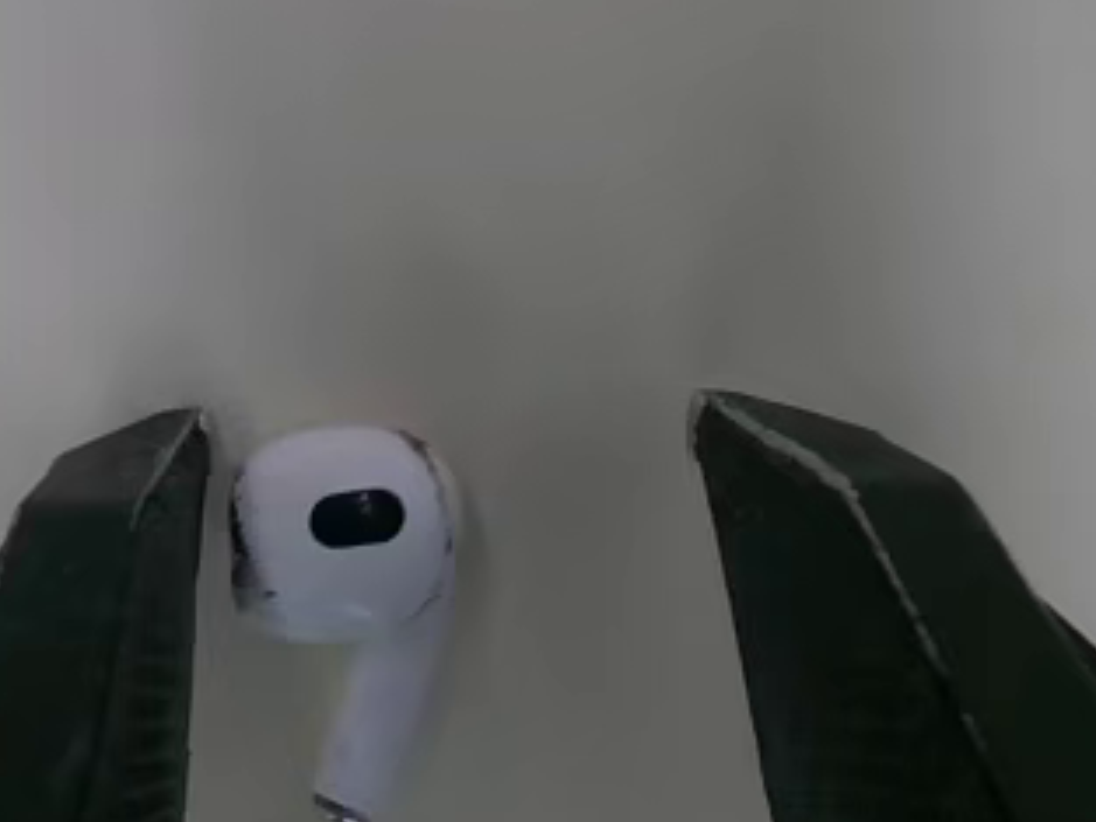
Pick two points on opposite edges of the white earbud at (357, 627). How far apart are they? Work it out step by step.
Real size ≈ 1.5 cm
Endpoints: (260, 627), (446, 627)
Apparent size = 446 - 260 = 186 px
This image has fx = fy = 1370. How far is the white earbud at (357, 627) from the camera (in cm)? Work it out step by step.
Distance from the camera = focal length × real size / apparent size = 1370 × 1.5 / 186 = 11.0 cm
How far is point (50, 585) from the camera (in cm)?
7.3
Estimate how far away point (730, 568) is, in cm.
10.1
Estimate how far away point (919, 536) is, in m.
0.072
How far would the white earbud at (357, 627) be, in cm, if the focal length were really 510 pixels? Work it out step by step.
Distance from the camera = focal length × real size / apparent size = 510 × 1.5 / 186 = 4.1 cm
